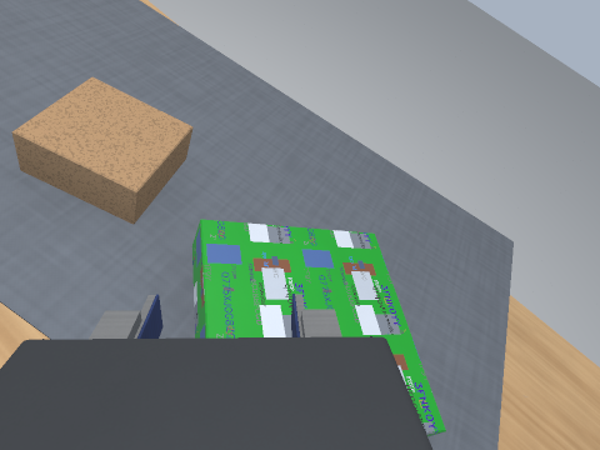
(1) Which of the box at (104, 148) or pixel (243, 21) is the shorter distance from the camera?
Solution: box at (104, 148)
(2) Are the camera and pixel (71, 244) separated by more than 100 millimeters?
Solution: Yes.
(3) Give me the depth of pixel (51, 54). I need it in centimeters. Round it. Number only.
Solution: 31
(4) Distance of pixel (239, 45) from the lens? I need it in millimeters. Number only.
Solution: 1787
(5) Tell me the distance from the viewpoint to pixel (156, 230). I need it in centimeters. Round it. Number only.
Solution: 25
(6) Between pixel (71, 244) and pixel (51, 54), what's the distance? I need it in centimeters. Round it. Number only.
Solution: 19
